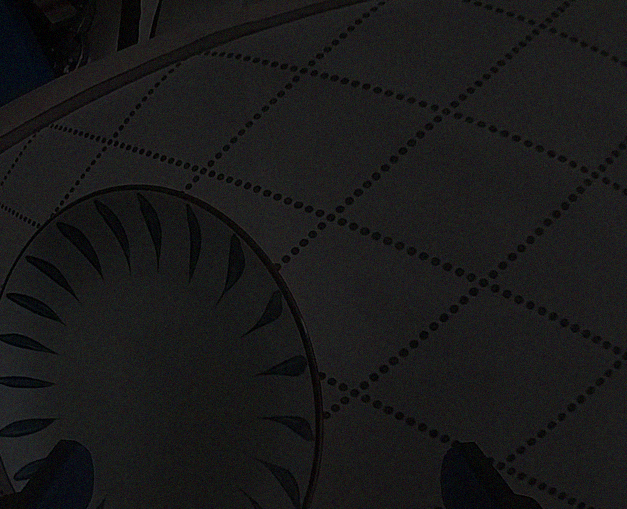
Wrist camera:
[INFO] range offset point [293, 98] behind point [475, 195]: 27 mm.
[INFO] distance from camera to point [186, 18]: 604 mm.
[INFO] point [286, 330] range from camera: 180 mm.
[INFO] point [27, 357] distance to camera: 208 mm.
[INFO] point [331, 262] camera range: 182 mm.
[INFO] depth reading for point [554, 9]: 167 mm.
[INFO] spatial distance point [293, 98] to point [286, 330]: 98 mm.
